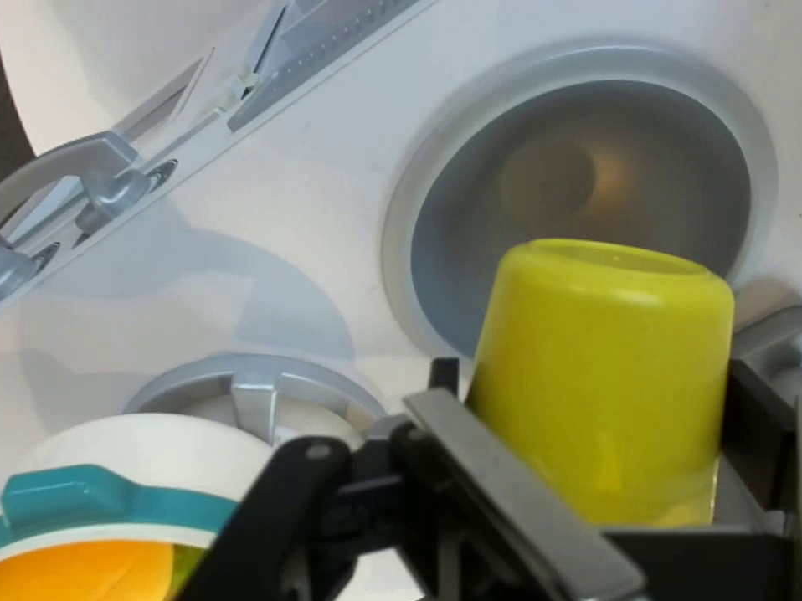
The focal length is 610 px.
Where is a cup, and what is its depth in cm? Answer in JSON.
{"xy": [605, 368], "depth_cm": 11.9}
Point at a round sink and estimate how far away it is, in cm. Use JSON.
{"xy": [665, 159], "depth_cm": 24.4}
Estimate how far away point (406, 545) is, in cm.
11.5
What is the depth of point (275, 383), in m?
0.244
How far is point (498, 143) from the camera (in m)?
0.223
